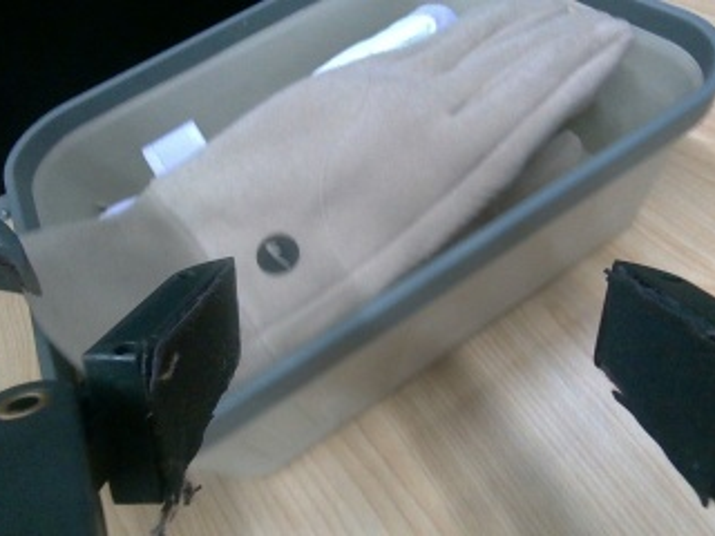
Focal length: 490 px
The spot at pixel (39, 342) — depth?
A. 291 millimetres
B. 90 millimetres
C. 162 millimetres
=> C
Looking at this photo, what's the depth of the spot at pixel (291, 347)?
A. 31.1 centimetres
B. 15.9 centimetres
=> B
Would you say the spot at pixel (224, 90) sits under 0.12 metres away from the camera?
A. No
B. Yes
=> A
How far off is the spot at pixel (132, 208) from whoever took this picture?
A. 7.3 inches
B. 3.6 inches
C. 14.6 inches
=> A
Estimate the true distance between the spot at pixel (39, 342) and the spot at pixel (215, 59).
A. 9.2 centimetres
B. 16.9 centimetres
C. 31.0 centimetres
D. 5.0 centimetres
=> B
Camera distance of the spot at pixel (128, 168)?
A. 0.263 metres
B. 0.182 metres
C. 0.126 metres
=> A
